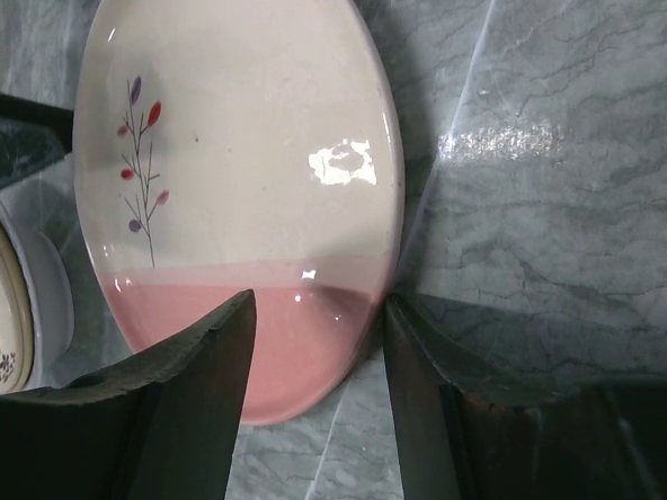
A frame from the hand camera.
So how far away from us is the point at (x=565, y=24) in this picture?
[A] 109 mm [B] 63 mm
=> [A]
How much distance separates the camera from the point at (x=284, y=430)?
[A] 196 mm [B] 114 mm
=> [A]
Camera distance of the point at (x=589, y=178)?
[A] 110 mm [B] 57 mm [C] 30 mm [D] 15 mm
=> [A]
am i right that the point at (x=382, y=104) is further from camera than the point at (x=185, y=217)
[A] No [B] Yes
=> [A]
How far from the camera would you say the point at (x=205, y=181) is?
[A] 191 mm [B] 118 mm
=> [A]
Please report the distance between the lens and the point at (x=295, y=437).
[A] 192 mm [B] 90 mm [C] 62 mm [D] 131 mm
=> [A]
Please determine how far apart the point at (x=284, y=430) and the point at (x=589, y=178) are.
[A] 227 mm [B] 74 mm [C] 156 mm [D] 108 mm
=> [C]
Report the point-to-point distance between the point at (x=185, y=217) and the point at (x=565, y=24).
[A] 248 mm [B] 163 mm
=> [B]
